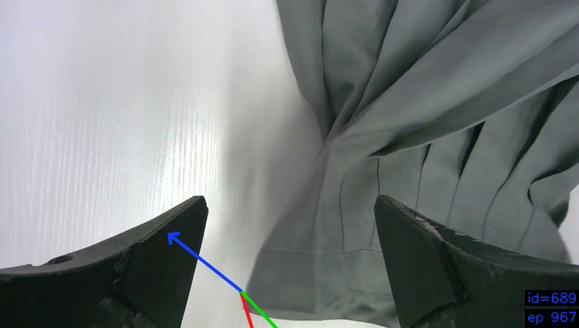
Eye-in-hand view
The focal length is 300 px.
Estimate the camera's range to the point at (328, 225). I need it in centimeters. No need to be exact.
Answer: 28cm
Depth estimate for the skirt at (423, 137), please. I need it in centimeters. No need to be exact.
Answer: 27cm
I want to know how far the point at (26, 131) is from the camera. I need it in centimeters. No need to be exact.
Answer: 25cm
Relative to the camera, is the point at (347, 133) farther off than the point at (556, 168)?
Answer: no
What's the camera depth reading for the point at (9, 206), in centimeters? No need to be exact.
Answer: 25cm
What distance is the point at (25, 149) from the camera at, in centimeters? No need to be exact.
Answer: 25cm
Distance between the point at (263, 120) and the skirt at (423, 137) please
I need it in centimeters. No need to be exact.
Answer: 15cm
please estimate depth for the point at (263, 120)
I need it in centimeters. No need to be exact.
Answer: 28cm
